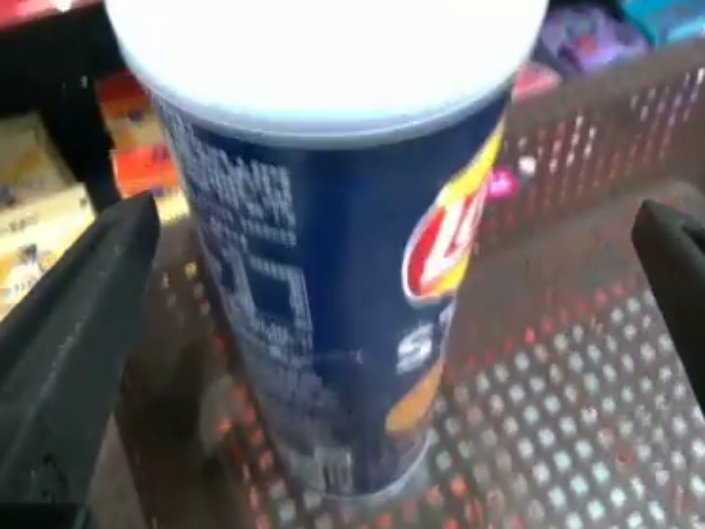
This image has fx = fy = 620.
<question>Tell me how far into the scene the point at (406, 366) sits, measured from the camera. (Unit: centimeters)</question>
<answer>15.8 centimeters</answer>
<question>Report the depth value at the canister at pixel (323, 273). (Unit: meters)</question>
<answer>0.114 meters</answer>
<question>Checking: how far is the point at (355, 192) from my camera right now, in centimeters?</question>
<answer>9.5 centimeters</answer>
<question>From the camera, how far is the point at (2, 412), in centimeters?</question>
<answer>7.1 centimeters</answer>
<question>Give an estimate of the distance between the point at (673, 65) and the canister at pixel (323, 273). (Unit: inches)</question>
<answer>10.2 inches</answer>
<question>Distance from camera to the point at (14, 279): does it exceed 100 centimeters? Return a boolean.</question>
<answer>false</answer>
